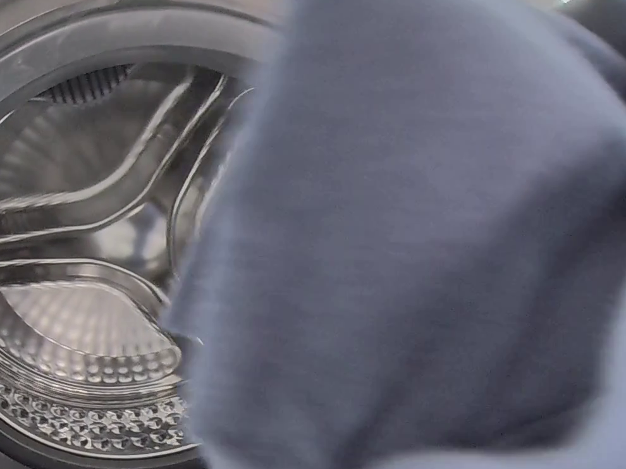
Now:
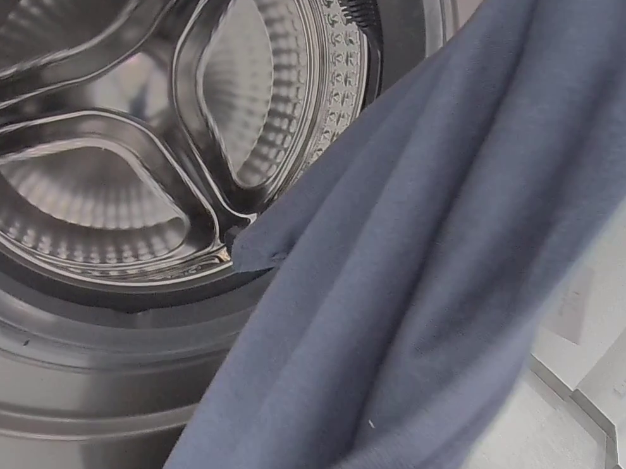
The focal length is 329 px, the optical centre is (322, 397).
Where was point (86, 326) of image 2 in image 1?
out of view
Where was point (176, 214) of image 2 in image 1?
[171, 348]
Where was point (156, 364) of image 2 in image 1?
out of view
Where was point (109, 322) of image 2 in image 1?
out of view
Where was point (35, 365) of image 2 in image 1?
out of view
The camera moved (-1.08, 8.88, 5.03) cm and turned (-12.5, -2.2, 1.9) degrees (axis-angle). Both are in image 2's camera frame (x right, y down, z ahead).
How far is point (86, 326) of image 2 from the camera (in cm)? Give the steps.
In image 1: out of view, so can't triangulate
Estimated depth ≈ 16.8 cm
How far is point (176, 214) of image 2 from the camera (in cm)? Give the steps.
In image 1: (171, 348)
Lens distortion: too large to triangulate
Estimated depth ≈ 40.5 cm
